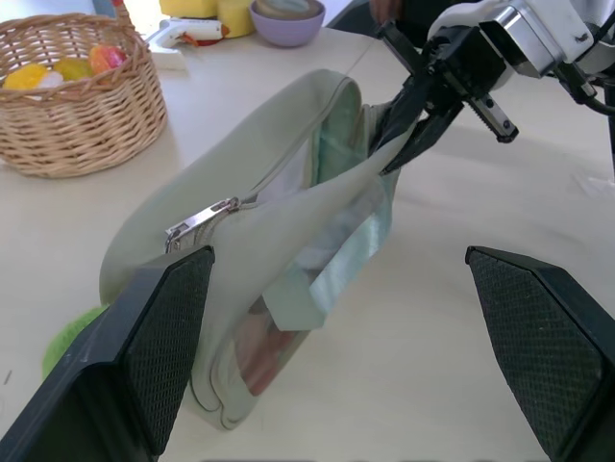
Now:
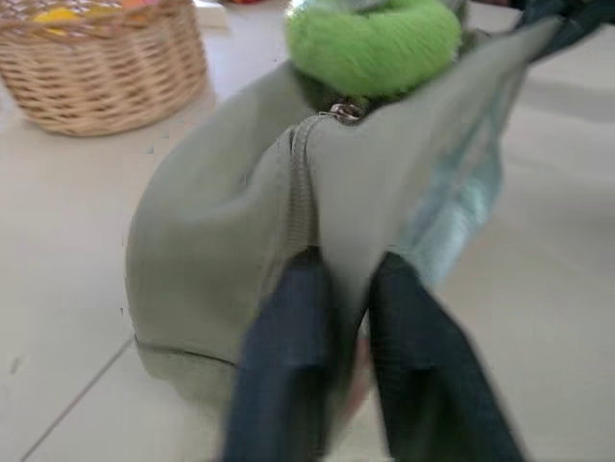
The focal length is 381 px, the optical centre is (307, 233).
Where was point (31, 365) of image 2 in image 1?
[22, 375]
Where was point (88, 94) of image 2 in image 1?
[61, 145]
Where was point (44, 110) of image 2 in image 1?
[21, 157]
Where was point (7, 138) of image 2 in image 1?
out of view
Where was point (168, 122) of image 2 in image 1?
[132, 163]
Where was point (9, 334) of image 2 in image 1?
[2, 352]
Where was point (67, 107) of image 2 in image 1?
[42, 155]
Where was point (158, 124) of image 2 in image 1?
[122, 165]
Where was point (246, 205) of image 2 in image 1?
hidden
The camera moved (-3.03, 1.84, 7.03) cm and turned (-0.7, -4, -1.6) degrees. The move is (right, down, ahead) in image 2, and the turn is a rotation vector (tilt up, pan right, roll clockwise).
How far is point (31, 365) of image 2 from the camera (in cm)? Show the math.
Same point in image 1: (22, 375)
Lens distortion: small
With the camera's turn undone = (22, 375) rotated by (0.7, 4, 1.6) degrees = (59, 356)
Parallax in x = 59 - 31 = 28 px
Pixels from centre = 59 - 307 = -248 px
Depth = (focal length * move right - pixels from centre * move ahead) / parallax = (381 * (-3.03) - (-248) * 7.03) / 28 = (-1154.43 - (-1743.44)) / 28 = 589.01 / 28 = 21.0 cm
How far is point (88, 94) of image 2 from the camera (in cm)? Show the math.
Same point in image 1: (61, 145)
Lens distortion: small
With the camera's turn undone = (61, 145) rotated by (0.7, 4, 1.6) degrees = (99, 138)
Parallax in y = 138 - 94 = 44 px
Pixels from centre = 138 - 233 = -95 px
Depth = (focal length * move down - pixels from centre * move ahead) / parallax = (381 * 1.84 - (-95) * 7.03) / 44 = (701.04 - (-667.85)) / 44 = 1368.89 / 44 = 31.1 cm
